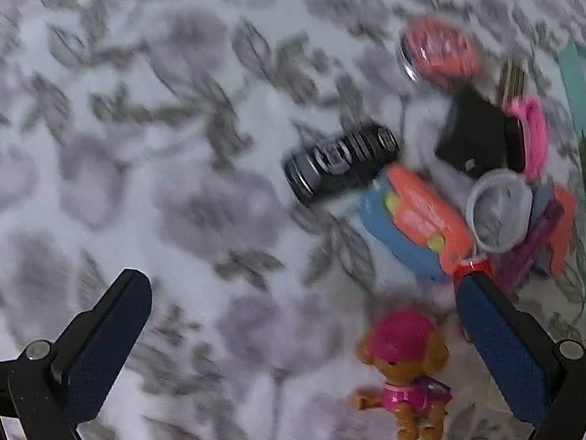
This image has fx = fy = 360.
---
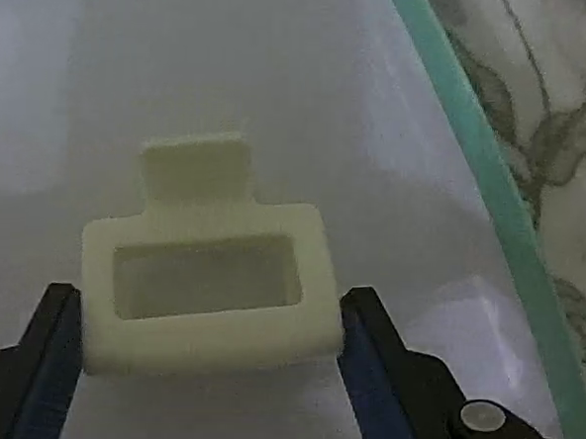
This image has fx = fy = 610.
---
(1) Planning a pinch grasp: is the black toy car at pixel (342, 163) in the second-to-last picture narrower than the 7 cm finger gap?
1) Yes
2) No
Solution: 1
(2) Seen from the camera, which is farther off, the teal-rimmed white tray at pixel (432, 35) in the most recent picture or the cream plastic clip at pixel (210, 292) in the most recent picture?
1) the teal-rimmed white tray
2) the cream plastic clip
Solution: 1
